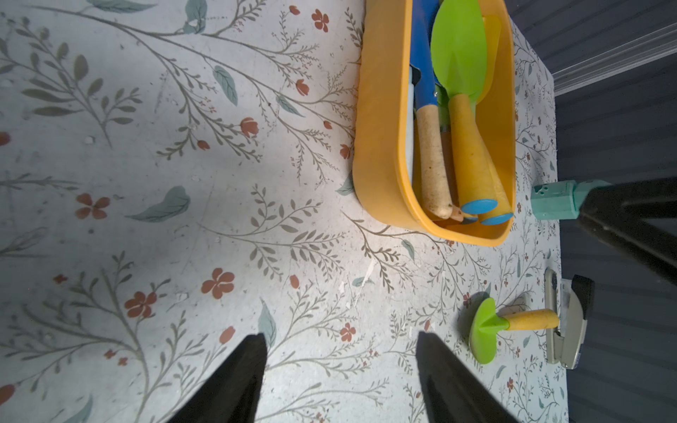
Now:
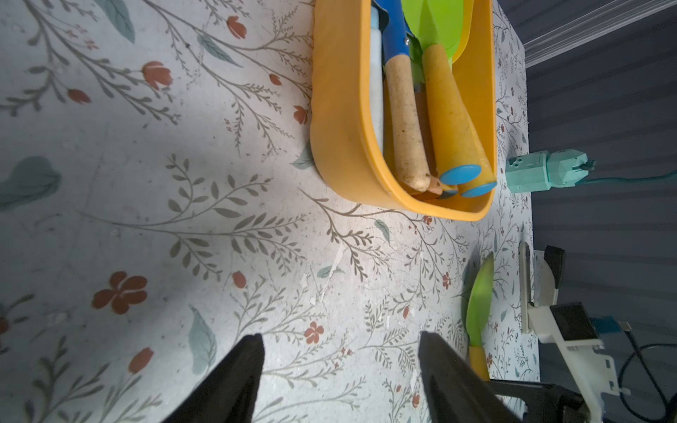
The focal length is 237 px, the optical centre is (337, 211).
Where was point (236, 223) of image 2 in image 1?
[294, 237]
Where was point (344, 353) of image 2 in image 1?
[372, 353]
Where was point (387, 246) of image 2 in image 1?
[412, 263]
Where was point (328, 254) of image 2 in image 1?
[362, 266]
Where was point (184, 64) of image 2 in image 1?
[266, 118]
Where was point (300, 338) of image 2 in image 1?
[336, 335]
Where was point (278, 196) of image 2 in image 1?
[325, 217]
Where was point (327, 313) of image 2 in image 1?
[359, 317]
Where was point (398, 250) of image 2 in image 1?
[422, 268]
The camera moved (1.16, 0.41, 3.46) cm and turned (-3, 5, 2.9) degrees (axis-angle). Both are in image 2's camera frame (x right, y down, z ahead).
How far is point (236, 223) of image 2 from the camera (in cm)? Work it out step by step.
Same point in image 1: (294, 237)
Lens distortion: small
Without the rotation = (294, 237) rotated by (3, -5, -2.9) degrees = (274, 228)
Disparity in x = 274 - 236 = 38 px
Pixels from centre = 274 - 337 = -63 px
Depth = (focal length * move right - pixels from centre * move ahead) / disparity = (237 * 1.16 - (-63) * 3.46) / 38 = (274.92 - (-217.98)) / 38 = 492.9 / 38 = 13.0 cm
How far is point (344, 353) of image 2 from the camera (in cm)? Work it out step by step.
Same point in image 1: (372, 353)
Lens distortion: small, but non-square pixels can throw off triangulation
Estimated depth ~ 17.0 cm
